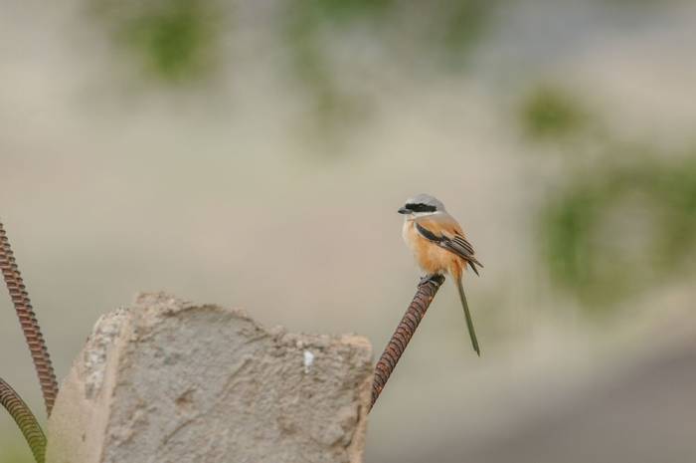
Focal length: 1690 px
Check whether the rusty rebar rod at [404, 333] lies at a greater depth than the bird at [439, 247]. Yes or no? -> no
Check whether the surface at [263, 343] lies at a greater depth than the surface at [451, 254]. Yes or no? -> no
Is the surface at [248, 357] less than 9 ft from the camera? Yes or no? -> yes
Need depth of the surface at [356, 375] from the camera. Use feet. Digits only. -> 5.3
